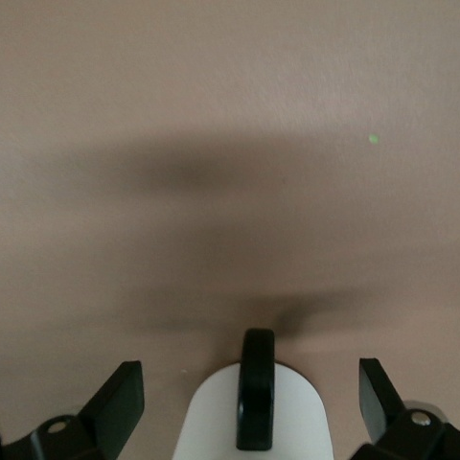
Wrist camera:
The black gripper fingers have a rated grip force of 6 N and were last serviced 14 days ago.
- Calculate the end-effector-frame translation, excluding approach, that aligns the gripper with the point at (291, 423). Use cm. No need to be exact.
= right 2, down 4
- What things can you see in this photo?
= I can see a plain brown surface, a small green dot, a white rounded piece with a black upright bar, and two black gripper fingers.
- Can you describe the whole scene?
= The camera looks onto a mostly empty brown surface with soft, blurry shadows across it. Two black gripper fingers reach in from the lower corners, with a white rounded piece and a black bar between them. A tiny green spot shows on the surface toward the upper right.
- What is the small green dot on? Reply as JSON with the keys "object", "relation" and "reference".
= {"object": "small green dot", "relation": "on", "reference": "brown surface"}
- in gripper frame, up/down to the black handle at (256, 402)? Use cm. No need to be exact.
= down 2
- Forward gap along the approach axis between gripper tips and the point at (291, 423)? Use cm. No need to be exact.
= 2
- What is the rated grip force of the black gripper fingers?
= The black gripper fingers have a rated grip force of 6 N.
